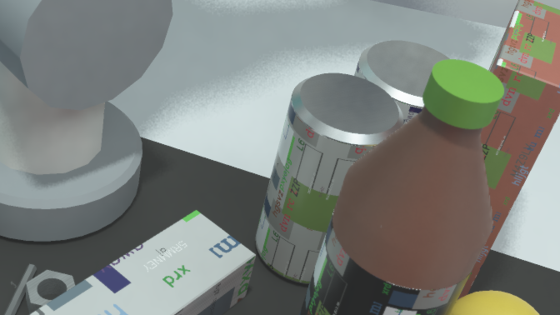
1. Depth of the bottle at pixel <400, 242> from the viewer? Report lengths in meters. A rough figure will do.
The depth is 0.35 metres.
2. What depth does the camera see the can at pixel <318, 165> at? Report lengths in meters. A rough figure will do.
That's 0.47 metres.
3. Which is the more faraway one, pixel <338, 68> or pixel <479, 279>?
That would be pixel <338, 68>.
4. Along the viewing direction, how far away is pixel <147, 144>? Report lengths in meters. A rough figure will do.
That's 0.61 metres.
